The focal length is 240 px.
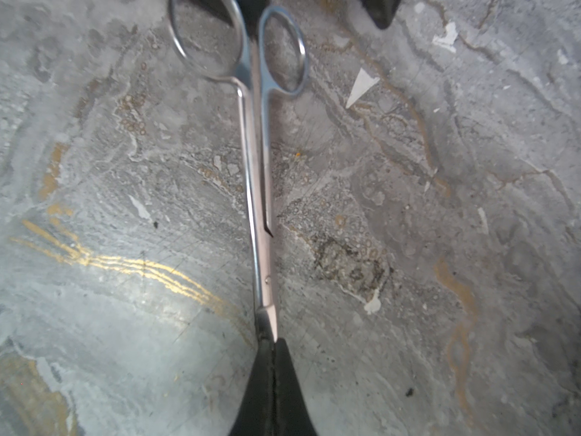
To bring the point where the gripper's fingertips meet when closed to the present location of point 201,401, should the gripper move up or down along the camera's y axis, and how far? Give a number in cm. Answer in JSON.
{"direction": "down", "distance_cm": 2.6}

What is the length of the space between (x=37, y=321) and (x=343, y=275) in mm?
132

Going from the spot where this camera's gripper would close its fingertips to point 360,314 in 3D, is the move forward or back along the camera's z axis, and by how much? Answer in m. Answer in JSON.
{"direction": "forward", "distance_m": 0.020}

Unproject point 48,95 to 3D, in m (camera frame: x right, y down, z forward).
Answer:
(-0.103, -0.049, 0.094)

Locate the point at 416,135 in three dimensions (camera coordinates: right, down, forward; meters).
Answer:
(0.058, -0.036, 0.119)

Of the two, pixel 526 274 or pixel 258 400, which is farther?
pixel 526 274

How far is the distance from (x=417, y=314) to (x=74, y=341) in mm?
151

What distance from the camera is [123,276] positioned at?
99 mm

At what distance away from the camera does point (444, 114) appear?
4.76 inches

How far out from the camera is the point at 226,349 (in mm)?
105

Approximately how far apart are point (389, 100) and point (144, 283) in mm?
134

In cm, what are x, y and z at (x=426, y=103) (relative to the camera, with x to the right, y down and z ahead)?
(6.3, -5.1, 12.0)

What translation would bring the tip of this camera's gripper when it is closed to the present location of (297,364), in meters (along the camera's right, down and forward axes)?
(0.011, 0.012, 0.015)

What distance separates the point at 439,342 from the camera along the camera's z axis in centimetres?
12.0

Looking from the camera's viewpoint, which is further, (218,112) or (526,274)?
(526,274)

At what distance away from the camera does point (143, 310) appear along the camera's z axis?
100 millimetres

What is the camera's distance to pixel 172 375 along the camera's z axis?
10.2cm

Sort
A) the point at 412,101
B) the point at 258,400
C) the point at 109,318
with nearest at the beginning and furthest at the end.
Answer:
1. the point at 258,400
2. the point at 109,318
3. the point at 412,101

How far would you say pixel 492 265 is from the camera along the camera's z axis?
125mm

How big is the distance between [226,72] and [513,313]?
17.1cm

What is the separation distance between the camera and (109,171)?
98mm

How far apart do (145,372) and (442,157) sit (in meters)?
0.16

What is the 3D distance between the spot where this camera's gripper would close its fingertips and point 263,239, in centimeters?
4.2

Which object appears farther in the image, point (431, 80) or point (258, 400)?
point (431, 80)

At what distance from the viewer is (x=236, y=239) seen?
106 mm

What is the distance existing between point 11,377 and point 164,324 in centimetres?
6.5

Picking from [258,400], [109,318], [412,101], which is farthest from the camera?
[412,101]
